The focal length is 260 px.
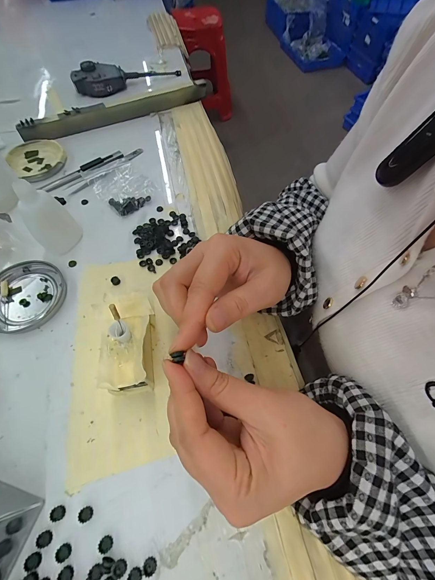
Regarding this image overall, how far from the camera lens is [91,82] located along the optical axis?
0.441 metres

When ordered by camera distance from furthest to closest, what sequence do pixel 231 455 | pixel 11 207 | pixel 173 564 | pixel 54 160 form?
pixel 54 160, pixel 11 207, pixel 173 564, pixel 231 455

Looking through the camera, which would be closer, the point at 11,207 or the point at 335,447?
the point at 335,447

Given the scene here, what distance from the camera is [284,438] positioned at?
142 mm

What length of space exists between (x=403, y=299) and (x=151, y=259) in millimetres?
233

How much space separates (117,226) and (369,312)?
28.2 cm

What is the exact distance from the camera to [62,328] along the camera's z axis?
0.837 ft

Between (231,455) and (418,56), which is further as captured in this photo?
(418,56)

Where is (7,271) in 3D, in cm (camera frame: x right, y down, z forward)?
(-22.3, -1.9, 27.9)

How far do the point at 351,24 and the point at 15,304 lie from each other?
9.409 ft

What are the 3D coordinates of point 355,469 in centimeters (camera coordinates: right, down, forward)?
(7.5, 9.7, 14.3)

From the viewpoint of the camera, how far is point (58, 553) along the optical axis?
17.6 centimetres

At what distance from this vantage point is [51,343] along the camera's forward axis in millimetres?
248

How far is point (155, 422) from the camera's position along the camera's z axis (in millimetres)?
217

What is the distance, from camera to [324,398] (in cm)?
19.9

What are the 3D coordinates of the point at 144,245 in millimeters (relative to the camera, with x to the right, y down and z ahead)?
(-83, -51, 299)

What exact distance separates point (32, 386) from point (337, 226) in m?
0.307

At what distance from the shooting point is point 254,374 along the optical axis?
0.235 m

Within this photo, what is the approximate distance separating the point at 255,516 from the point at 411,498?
0.314 ft

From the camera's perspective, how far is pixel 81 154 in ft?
1.242

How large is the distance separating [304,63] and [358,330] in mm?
2783

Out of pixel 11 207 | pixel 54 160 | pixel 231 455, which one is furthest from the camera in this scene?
pixel 54 160

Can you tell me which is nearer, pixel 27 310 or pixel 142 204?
pixel 27 310
